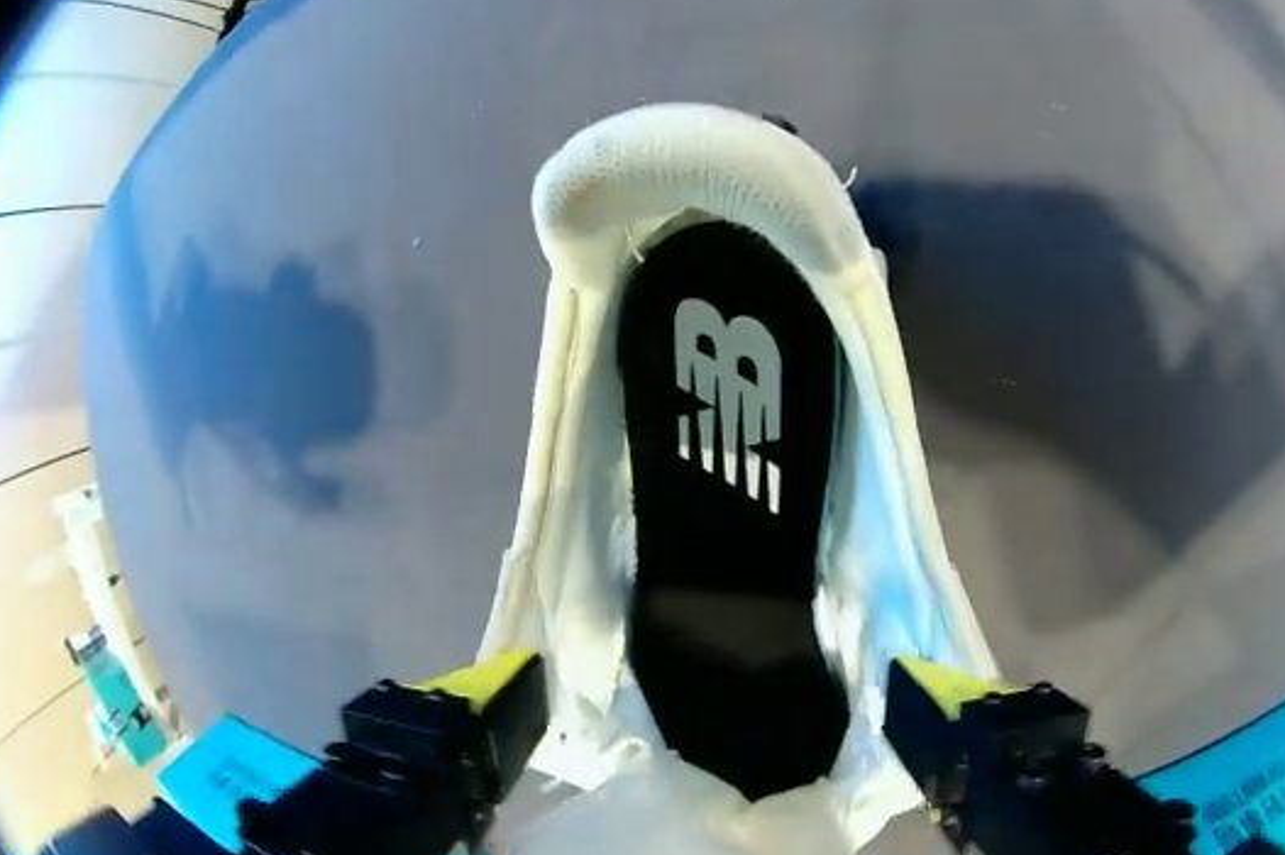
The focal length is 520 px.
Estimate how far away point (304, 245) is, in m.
0.186
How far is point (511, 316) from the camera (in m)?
0.182
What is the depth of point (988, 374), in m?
0.166
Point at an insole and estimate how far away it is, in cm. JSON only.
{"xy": [731, 365], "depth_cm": 13.4}
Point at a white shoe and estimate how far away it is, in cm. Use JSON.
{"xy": [726, 560], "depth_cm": 15.3}
